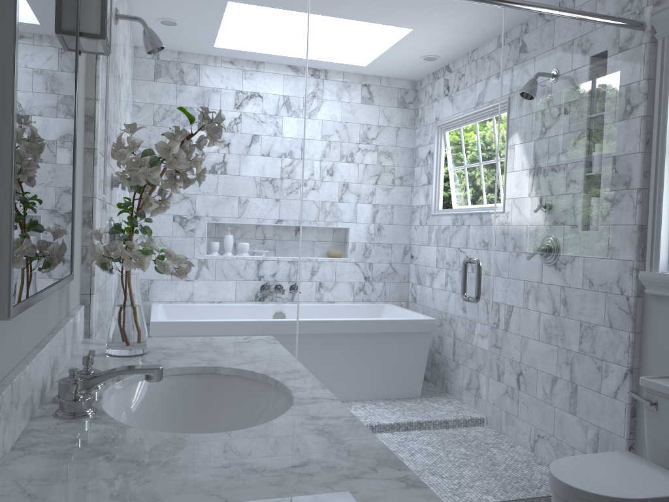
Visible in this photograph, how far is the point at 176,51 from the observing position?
696 centimetres

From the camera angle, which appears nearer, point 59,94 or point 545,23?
point 59,94

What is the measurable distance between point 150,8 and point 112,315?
575cm

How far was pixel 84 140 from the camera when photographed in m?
1.91

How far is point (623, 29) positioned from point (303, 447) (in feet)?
21.7

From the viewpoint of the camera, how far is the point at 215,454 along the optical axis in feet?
3.14

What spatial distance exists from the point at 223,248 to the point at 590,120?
4032mm

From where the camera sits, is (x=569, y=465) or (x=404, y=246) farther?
(x=404, y=246)

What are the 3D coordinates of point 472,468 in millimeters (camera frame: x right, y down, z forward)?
(1065, 1674, 4466)

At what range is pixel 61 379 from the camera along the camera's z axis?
1222 millimetres

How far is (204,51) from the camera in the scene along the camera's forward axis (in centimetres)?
693

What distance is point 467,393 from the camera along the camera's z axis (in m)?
5.38

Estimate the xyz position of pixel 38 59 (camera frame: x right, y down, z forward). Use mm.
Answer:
(-533, -346, 1044)

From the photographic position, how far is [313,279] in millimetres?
6130

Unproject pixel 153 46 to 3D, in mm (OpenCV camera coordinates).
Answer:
(-1717, -1941, 5507)

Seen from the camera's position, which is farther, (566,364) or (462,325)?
(462,325)

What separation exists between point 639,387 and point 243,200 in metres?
4.60

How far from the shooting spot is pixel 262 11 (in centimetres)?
706

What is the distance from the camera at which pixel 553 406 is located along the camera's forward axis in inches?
194

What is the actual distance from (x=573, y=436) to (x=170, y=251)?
4357 millimetres

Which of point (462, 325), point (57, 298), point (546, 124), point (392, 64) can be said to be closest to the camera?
point (57, 298)

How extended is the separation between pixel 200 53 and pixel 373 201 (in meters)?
2.76

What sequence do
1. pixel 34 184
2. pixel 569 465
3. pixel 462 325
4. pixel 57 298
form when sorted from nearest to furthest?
pixel 34 184 → pixel 57 298 → pixel 569 465 → pixel 462 325
